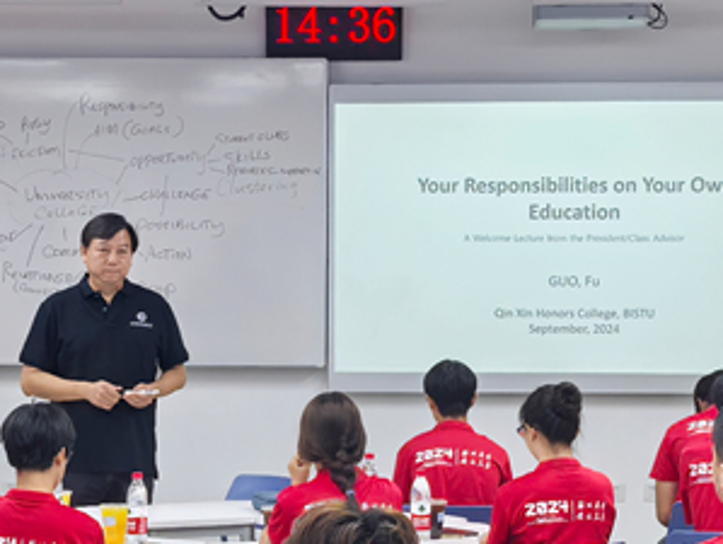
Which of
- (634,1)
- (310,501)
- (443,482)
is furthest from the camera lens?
(634,1)

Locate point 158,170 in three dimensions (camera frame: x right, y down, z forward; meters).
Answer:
(-1.05, -0.53, 7.11)

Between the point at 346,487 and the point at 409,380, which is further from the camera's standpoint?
the point at 409,380

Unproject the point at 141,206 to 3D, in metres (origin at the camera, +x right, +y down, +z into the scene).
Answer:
(-1.14, -0.34, 7.11)

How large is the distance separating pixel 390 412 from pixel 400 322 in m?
0.47

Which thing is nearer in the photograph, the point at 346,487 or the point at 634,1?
the point at 346,487

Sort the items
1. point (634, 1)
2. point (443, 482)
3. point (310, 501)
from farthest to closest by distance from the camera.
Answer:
point (634, 1) > point (443, 482) > point (310, 501)

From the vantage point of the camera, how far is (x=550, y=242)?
281 inches

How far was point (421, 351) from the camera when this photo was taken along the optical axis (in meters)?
7.12

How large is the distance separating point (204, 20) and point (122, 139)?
753mm

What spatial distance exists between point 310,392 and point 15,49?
237 centimetres

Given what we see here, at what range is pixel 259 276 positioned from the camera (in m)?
7.12

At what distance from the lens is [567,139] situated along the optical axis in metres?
7.13

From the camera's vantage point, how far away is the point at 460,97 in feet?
23.3

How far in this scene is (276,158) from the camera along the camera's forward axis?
7.11 meters

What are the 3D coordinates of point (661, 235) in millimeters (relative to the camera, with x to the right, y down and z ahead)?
(1537, -183, 7111)

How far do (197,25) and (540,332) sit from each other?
7.86 ft

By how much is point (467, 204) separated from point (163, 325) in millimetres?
2167

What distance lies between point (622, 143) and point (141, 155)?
8.13 ft

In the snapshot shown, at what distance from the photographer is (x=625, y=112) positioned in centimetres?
713

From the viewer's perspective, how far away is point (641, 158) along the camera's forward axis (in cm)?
712

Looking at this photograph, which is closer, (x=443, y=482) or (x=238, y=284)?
(x=443, y=482)

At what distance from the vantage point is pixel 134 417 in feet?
17.5
